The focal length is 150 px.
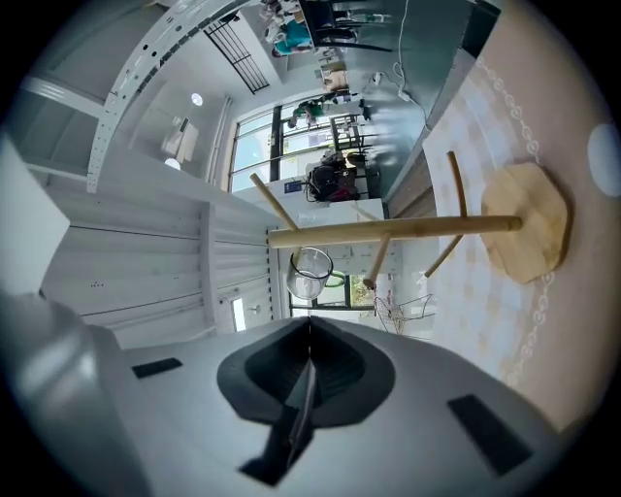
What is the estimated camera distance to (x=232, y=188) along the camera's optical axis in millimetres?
4493

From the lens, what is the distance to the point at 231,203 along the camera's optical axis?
207.7 cm

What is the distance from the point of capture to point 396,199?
78.19 inches

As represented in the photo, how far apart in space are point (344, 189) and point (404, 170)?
4.441 ft

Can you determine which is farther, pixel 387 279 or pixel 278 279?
pixel 278 279

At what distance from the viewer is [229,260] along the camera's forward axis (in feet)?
7.452

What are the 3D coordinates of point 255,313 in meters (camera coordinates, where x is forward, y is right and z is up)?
(2.231, -0.881, -1.117)

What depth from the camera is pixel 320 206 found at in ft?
10.676

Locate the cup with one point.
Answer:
[310,275]

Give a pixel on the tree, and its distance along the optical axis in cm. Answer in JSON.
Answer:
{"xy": [388, 232], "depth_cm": 13.2}

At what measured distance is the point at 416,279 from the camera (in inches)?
72.82

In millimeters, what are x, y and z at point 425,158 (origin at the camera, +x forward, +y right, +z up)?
(999, 1052, 786)

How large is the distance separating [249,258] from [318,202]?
192.7 centimetres

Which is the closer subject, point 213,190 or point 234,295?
point 213,190

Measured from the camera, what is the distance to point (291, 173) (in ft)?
12.788

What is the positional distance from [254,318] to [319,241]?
10.483 feet

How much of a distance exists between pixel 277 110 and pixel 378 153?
4564 mm

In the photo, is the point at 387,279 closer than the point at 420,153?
No

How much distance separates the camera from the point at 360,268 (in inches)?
102.75
